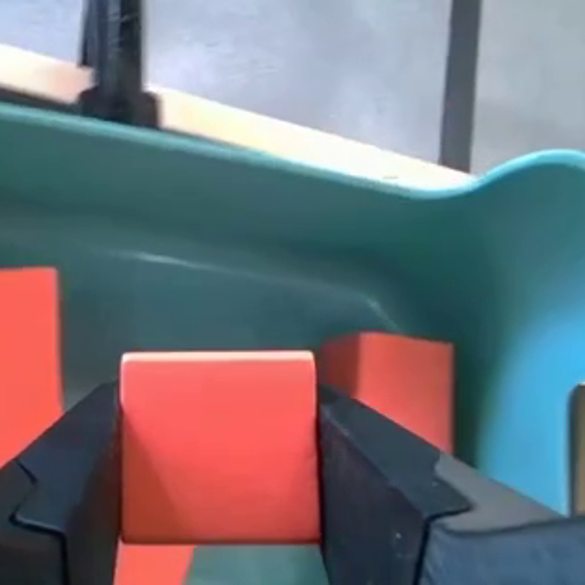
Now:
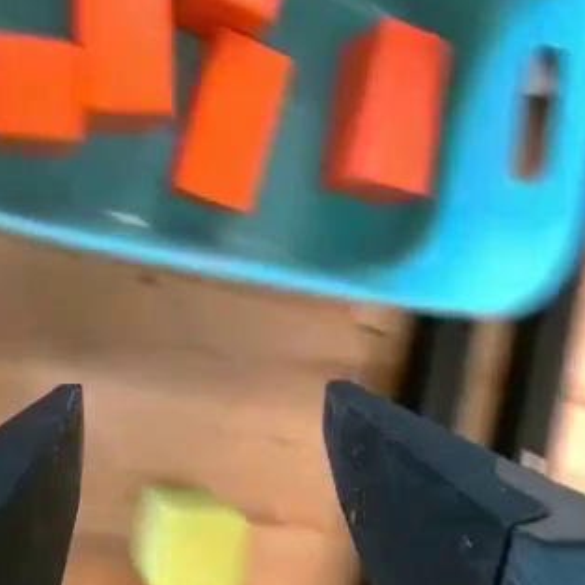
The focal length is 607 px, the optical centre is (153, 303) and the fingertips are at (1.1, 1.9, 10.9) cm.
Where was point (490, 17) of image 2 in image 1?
[500, 326]
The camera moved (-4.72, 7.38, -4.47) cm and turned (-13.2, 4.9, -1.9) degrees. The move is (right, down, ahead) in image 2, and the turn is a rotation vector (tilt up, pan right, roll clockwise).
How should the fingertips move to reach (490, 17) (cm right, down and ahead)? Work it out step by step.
In image 1: (500, 326)
Lens distortion: small
With the camera's turn undone = (500, 326) rotated by (13.2, -4.9, 1.9) degrees = (440, 197)
Disparity in y = 197 − 17 = 180 px
Pixels from centre = 197 − 303 = -106 px
Depth = (focal length × move down − pixels from centre × move ahead) / disparity = (607 × 7.38 − (-106) × (-4.47)) / 180 = (4479.66 − 473.82) / 180 = 4005.84 / 180 = 22.3 cm
Right of the camera ≈ 12.5 cm
Down from the camera ≈ -10.6 cm
From the fingertips = (right, down, depth) − fingertips = (12.5, -10.6, 22.3) − (1.1, 1.9, 10.9) = (11.4, -12.5, 11.4) cm
Would the fingertips close on that exact spot? no
